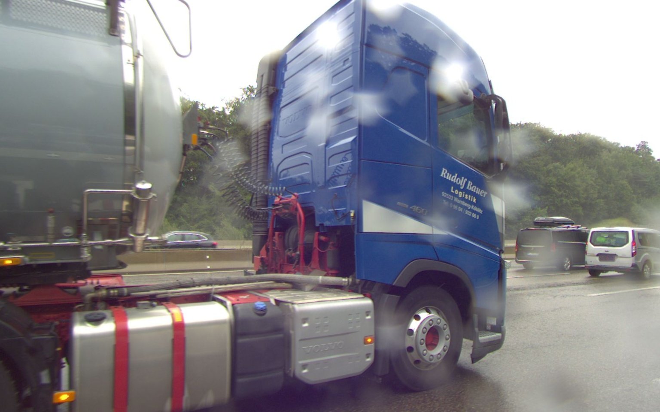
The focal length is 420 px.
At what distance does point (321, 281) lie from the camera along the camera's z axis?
367 cm

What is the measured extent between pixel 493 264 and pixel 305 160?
2294 mm

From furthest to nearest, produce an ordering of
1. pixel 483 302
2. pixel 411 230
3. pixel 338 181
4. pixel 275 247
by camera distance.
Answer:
pixel 483 302 > pixel 275 247 > pixel 411 230 > pixel 338 181

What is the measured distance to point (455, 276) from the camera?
4.17 m

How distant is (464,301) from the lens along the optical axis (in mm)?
4203

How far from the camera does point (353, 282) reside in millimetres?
3614

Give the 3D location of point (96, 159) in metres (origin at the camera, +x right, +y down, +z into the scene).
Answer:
(-1.51, -0.29, 2.72)

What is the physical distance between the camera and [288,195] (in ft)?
14.1

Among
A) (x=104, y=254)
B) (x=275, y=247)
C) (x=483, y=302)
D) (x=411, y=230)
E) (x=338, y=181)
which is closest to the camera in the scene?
(x=104, y=254)

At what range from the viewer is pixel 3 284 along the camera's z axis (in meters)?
2.77

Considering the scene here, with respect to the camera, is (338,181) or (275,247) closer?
(338,181)

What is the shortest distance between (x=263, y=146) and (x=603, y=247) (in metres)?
14.7

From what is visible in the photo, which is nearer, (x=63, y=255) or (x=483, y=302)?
(x=63, y=255)

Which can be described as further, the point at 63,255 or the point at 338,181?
the point at 338,181

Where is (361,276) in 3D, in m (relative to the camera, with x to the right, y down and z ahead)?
(0.27, 0.57, 3.55)

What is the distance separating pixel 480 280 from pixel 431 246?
80 centimetres

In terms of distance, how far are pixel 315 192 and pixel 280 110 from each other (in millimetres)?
1151

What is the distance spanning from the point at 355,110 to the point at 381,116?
0.97 ft

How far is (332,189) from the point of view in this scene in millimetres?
3567

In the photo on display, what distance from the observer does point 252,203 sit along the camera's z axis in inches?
176

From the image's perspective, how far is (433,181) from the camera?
4.04 m

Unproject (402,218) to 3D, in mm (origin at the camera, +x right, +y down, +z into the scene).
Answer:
(662, 108, 3882)

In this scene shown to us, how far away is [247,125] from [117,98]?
86.4 inches
